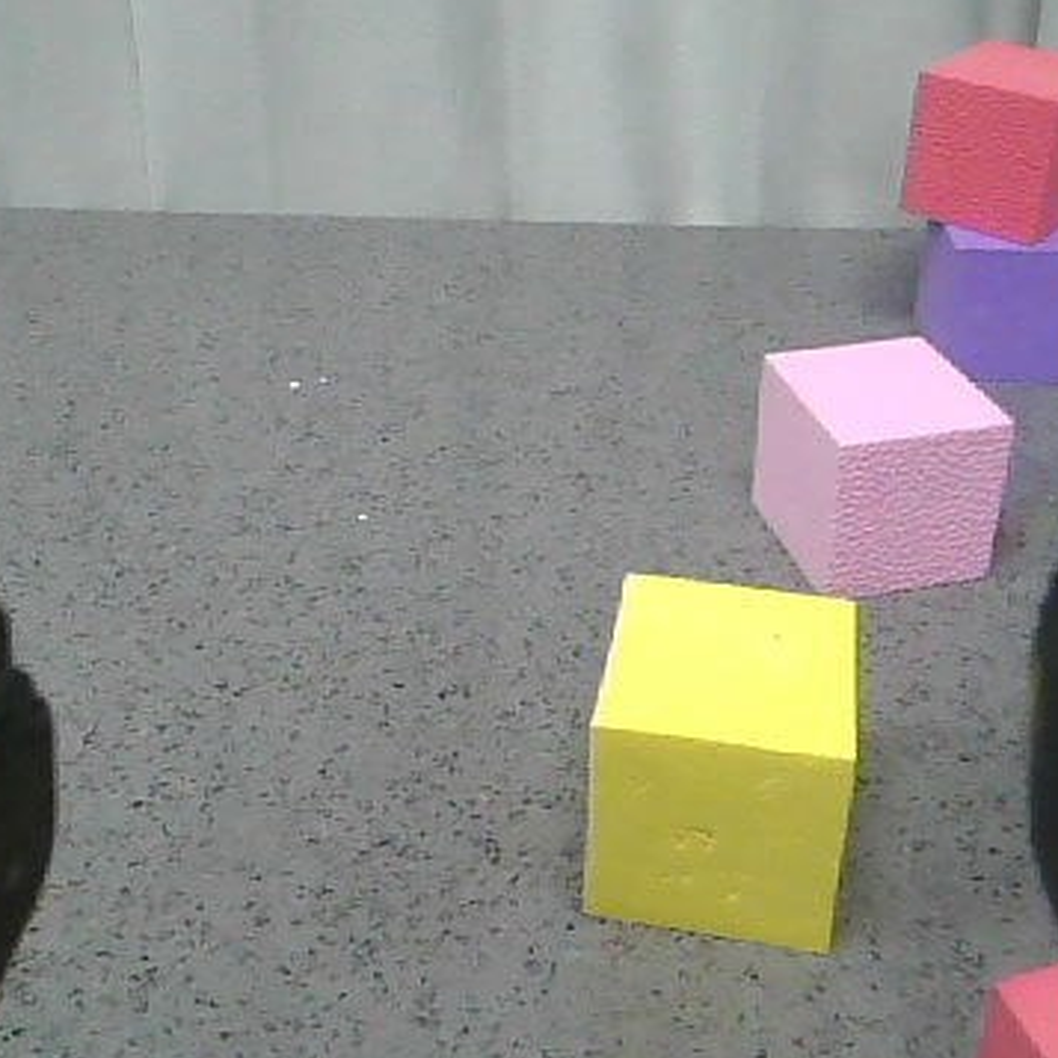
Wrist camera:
How wide should I open the fingers to get around the yellow cube located at <724, 733>?
(A) 0.032 m (B) 0.059 m
B
How far from the camera would you say the yellow cube located at <724, 733> is?
(A) 0.699 m (B) 0.328 m (C) 0.479 m
B
